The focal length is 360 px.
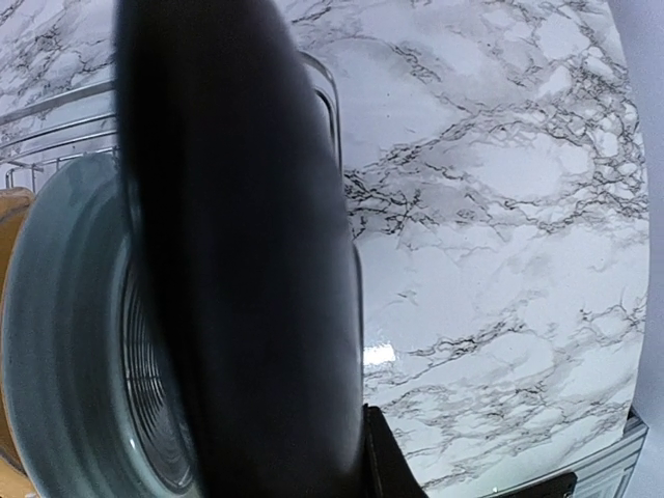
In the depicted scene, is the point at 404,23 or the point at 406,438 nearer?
the point at 404,23

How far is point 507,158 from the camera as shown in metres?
0.24

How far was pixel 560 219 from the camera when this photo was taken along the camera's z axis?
0.795 ft

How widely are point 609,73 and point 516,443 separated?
1.175ft

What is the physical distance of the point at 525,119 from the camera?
22.9cm

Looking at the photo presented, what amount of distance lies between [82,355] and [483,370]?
0.934 feet

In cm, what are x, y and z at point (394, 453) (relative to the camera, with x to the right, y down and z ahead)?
(1.6, 4.6, 7.0)

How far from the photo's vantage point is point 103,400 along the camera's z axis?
89 millimetres

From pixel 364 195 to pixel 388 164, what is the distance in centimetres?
2.7

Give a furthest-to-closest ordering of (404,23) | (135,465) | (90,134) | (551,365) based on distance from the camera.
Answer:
(551,365)
(90,134)
(404,23)
(135,465)

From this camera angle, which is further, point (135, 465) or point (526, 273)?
point (526, 273)

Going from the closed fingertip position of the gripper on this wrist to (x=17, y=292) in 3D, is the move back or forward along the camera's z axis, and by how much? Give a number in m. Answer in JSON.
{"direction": "back", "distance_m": 0.022}

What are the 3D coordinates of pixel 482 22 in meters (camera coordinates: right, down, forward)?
(0.121, -0.170, 0.216)

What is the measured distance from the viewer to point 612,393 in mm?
273

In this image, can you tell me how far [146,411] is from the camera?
0.355 ft

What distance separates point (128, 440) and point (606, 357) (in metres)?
0.39

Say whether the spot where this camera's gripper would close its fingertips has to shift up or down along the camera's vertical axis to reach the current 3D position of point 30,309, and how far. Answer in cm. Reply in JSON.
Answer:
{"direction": "up", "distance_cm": 3.4}

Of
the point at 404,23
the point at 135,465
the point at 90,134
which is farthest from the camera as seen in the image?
the point at 90,134

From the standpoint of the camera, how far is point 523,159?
9.26 inches

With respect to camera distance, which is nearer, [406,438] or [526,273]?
[526,273]

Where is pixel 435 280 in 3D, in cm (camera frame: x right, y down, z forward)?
(8.2, 2.5, 25.5)

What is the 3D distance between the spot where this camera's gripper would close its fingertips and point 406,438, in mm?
235

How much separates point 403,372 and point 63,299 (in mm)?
248

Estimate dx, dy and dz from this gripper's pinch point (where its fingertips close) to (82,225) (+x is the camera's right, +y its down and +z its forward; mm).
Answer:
(-79, -58, 3)

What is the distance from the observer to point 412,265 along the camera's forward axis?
253 mm

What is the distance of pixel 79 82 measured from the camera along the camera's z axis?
0.768 ft

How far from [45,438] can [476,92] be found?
296 millimetres
